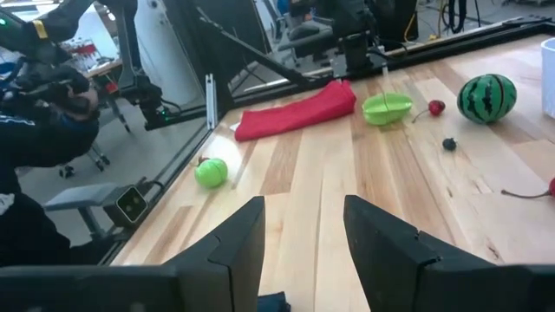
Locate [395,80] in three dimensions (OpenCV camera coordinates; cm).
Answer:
(24.9, -16.6, 60.0)

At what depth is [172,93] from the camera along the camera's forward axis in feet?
13.14

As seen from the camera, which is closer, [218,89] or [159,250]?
[159,250]

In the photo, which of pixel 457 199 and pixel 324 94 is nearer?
pixel 457 199

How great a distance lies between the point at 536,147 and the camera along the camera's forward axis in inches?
12.19

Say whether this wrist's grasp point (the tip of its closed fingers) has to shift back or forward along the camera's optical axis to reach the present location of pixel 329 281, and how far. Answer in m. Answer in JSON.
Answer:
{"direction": "forward", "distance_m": 0.139}

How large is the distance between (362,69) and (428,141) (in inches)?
13.45

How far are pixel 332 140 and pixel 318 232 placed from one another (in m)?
0.20

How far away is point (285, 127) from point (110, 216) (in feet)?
1.05

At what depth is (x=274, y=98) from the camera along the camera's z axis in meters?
0.74

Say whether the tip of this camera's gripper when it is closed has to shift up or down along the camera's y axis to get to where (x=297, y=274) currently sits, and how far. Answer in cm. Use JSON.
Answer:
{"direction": "down", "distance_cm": 9.1}

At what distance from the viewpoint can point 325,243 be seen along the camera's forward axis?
11.23 inches

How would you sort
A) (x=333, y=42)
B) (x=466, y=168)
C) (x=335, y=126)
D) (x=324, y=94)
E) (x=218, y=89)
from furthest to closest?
(x=333, y=42) → (x=218, y=89) → (x=324, y=94) → (x=335, y=126) → (x=466, y=168)

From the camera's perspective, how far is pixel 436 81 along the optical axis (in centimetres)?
53.7

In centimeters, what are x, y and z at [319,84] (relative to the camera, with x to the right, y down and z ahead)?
(10.0, -18.2, 69.9)

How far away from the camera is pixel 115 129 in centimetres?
387.7

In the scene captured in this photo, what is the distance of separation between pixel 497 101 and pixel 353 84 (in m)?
0.34

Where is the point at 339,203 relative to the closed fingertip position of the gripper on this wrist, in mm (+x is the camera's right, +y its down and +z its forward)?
(60, 34, 221)

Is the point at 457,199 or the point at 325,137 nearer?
the point at 457,199

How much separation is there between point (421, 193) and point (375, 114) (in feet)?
0.57

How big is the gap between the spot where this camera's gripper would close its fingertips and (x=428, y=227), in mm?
208

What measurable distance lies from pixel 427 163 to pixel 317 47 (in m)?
0.79

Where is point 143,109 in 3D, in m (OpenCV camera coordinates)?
(-0.396, -0.142, 0.821)

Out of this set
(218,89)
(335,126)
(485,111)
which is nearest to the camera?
(485,111)

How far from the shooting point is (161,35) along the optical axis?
3.76m

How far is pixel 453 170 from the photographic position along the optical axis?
0.32m

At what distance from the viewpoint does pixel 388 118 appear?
44.3cm
